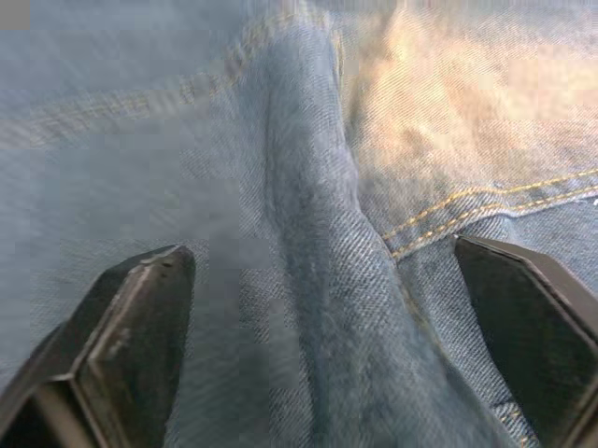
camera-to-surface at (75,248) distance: 112 millimeters.
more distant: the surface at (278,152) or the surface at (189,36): The surface at (189,36).
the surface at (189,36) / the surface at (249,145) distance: 61 millimeters.
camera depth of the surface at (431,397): 78 millimeters.
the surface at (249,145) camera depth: 131 millimeters.
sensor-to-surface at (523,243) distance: 117 millimeters.
